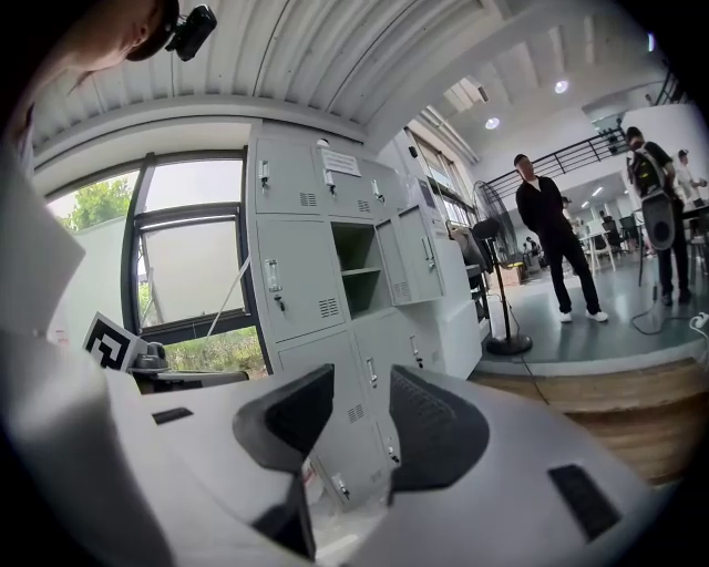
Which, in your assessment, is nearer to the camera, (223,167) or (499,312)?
(223,167)

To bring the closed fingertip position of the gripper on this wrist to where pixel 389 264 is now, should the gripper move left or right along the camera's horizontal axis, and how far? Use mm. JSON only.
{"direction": "right", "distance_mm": 159}

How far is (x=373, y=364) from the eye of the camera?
0.665 m

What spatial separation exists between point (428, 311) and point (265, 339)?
2.718 ft

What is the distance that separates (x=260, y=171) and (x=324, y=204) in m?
0.298

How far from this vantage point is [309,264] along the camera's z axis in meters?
0.598

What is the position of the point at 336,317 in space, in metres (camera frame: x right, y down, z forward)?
(-0.082, 0.124, 0.616)

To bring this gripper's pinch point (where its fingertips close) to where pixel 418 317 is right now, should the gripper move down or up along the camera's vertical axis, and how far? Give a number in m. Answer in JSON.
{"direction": "down", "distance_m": 0.126}

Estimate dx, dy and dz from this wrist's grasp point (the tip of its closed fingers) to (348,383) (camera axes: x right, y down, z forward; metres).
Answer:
(-0.030, 0.332, 0.483)

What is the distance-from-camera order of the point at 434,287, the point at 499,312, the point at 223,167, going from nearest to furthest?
the point at 434,287
the point at 223,167
the point at 499,312

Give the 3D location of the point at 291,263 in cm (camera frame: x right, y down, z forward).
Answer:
(-23.2, -7.4, 56.1)

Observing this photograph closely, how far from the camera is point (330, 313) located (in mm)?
607

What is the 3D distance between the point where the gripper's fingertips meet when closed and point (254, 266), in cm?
51.7

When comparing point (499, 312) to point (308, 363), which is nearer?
point (308, 363)

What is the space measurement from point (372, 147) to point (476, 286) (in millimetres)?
2036

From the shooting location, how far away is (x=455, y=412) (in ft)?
0.160

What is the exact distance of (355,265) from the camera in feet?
3.395

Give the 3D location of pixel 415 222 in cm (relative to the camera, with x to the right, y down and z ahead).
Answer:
(25.1, -27.0, 68.0)

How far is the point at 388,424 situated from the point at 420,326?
0.525 m

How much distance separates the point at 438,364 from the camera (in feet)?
2.960

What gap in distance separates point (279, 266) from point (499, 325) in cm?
233.3

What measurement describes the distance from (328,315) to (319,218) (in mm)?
390

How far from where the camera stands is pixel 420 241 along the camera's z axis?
67.6 centimetres

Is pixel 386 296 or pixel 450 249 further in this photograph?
pixel 450 249

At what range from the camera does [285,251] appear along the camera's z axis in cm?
55.4

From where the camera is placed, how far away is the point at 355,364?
0.620 metres

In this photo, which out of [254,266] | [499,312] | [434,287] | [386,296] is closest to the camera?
[254,266]
